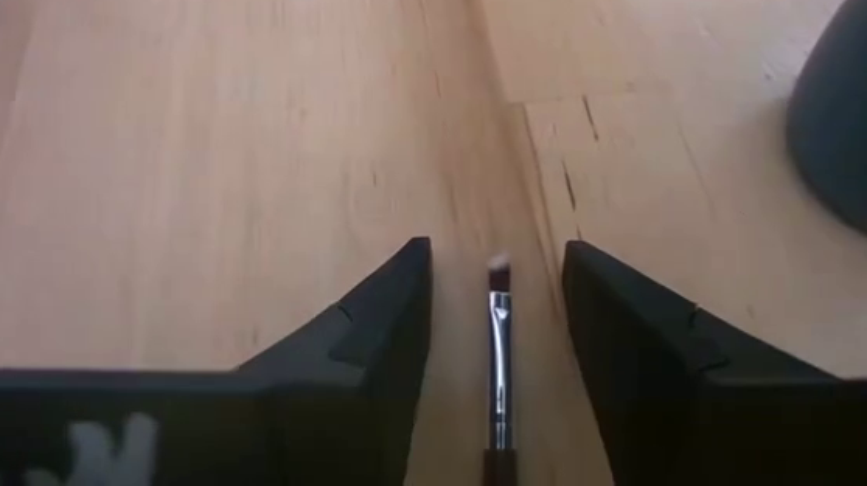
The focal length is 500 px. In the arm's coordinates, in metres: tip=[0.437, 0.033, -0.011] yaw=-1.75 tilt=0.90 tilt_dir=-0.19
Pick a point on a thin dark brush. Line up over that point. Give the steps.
Thin dark brush: pixel (499, 334)
Where the gripper would land: (508, 294)
Gap right in the picture ≈ -0.002 m
Gap up in the picture ≈ -0.011 m
Picture right, in the arm's axes = (cos(yaw), sin(yaw)) = (cos(-1.75), sin(-1.75)) = (-0.178, -0.984)
Picture up, in the arm's axes = (-sin(yaw), cos(yaw)) = (0.984, -0.178)
Move = gap right · picture right + gap up · picture up = -0.002 · (-0.178, -0.984) + (-0.011) · (0.984, -0.178) = (-0.010, 0.004) m
Target = tip + move = (0.437, 0.033) + (-0.010, 0.004) = (0.427, 0.037) m
Distance to move = √((-0.010)² + 0.004²) = 0.011 m
Lined up already (within 0.02 m)? 0.011 < 0.02, so yes
